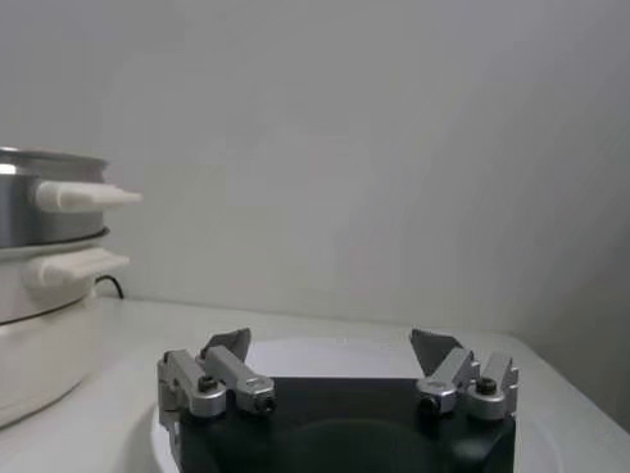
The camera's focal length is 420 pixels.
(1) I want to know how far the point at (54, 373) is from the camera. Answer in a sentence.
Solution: The distance between the camera and the point at (54, 373) comes out to 36.3 cm.
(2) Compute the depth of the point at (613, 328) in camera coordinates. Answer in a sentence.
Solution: Measured from the camera, the point at (613, 328) is 68.9 cm away.
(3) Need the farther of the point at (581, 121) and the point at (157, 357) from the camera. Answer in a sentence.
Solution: For the point at (581, 121) versus the point at (157, 357), the deeper object is the point at (581, 121).
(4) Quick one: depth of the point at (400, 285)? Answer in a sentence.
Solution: From where the picture was taken, the point at (400, 285) is about 69.7 cm away.
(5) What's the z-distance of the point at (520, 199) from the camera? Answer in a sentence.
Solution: The point at (520, 199) lies at roughly 66.9 cm from the camera.
